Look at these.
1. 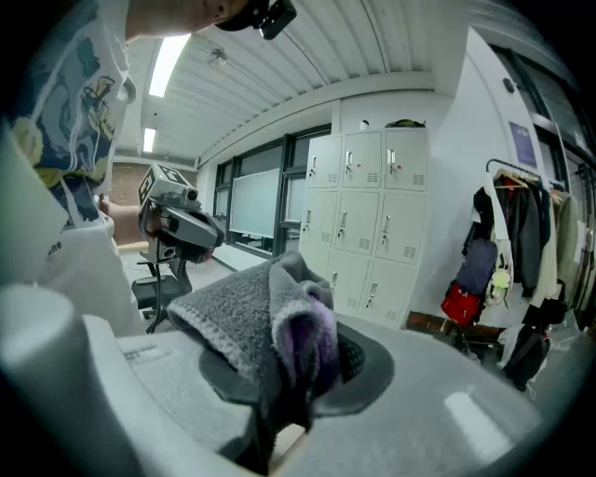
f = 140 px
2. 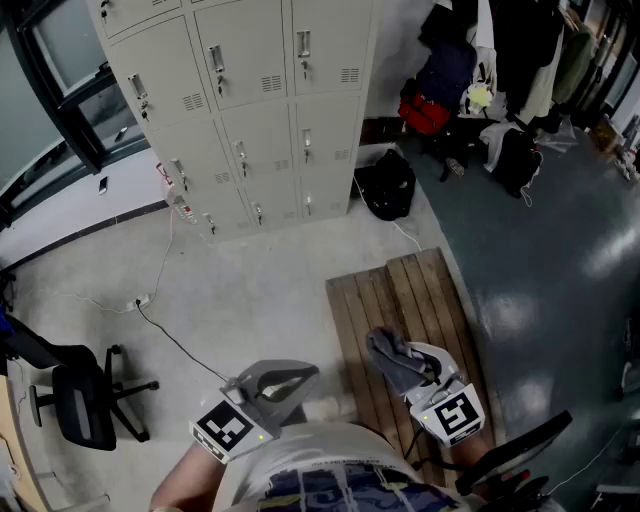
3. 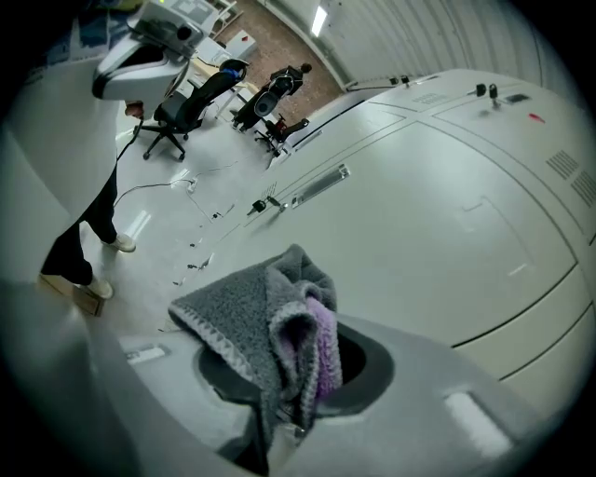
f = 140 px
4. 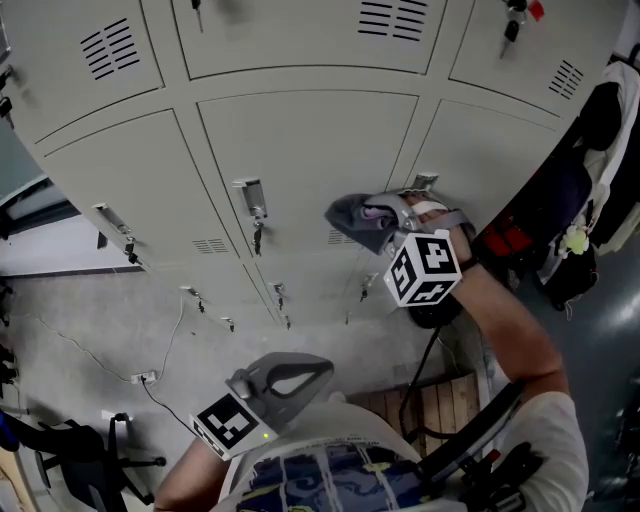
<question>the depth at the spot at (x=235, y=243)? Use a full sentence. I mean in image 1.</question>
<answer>In camera coordinates, the spot at (x=235, y=243) has a depth of 337.0 cm.</answer>
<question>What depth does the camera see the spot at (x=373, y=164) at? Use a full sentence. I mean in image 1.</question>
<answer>The distance between the lens and the spot at (x=373, y=164) is 81.9 cm.</answer>
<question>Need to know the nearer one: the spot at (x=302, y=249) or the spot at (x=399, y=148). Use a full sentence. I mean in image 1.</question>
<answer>Depth-wise, of the spot at (x=302, y=249) and the spot at (x=399, y=148), the nearer is the spot at (x=399, y=148).</answer>
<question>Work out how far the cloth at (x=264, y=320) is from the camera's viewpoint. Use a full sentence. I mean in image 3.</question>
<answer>The cloth at (x=264, y=320) sits 6.3 cm from the camera.</answer>
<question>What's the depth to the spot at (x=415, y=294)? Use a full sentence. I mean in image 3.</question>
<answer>The spot at (x=415, y=294) is at a depth of 7.4 cm.</answer>
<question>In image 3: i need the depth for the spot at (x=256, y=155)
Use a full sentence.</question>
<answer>The camera is separated from the spot at (x=256, y=155) by 253.1 cm.</answer>
